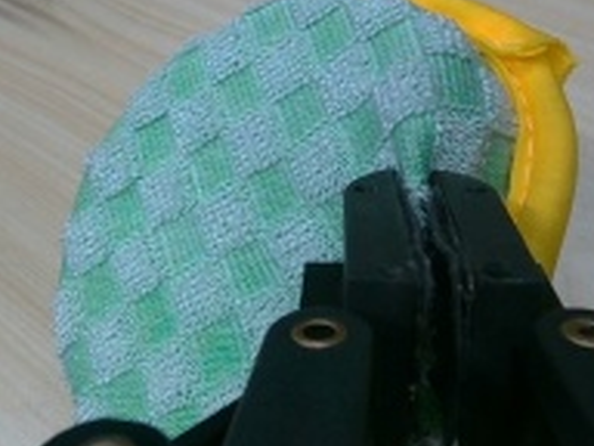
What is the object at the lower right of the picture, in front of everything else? It is a black gripper with two jaws close together.
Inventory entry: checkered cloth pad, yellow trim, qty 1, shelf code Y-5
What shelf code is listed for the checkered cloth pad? Y-5
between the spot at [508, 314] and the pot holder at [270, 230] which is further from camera The pot holder at [270, 230]
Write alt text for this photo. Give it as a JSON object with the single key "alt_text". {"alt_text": "A black gripper holding a rounded green and pale grey checkered cloth pad with yellow edging, above a light wood-grain surface."}
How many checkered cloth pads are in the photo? Just one.
